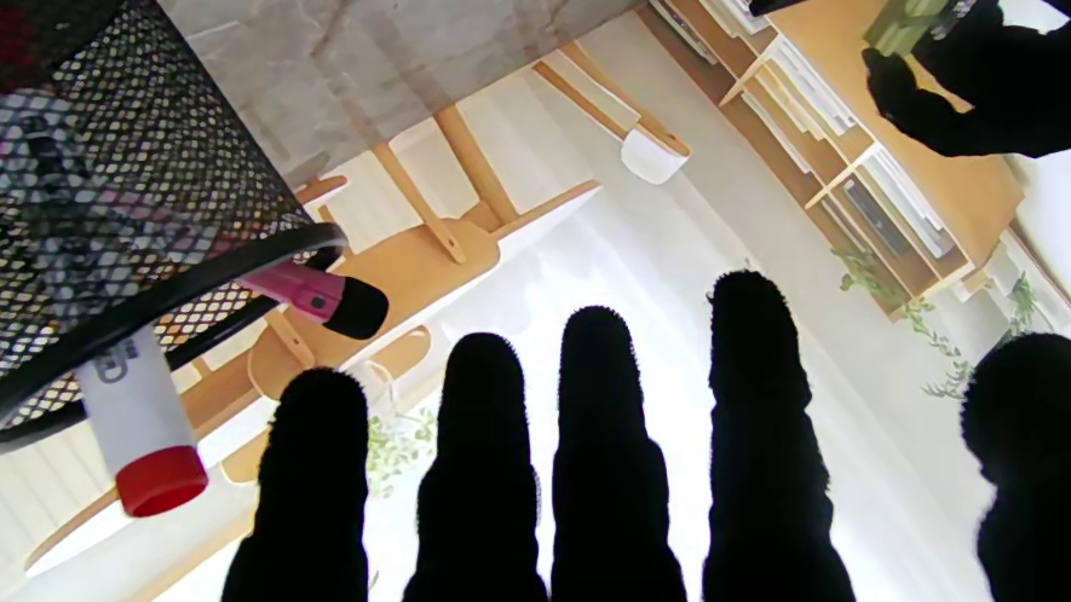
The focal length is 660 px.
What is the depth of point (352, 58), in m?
0.32
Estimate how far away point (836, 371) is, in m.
0.50
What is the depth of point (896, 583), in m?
0.47
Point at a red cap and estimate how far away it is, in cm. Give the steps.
Location: (160, 480)
Edge pixels: (148, 453), (173, 508)
Apparent size = √((173 - 148)² + (508 - 453)²) = 60 px
Actual size ≈ 1.1 cm
Distance = focal length × actual size / apparent size = 660 × 1.1 / 60 = 12.1 cm
